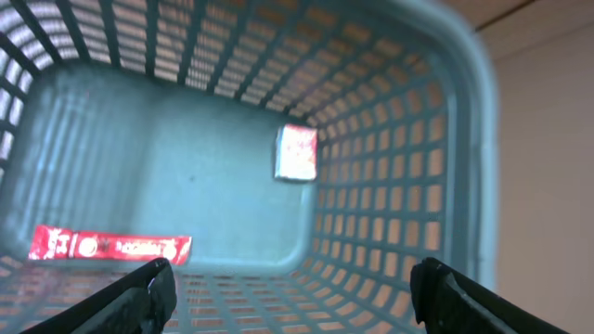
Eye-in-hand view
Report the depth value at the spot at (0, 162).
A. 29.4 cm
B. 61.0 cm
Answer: A
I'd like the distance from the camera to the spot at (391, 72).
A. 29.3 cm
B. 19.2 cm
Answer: A
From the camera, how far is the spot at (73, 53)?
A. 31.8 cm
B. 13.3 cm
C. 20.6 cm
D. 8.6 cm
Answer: A
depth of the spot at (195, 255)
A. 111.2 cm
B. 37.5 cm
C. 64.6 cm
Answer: B
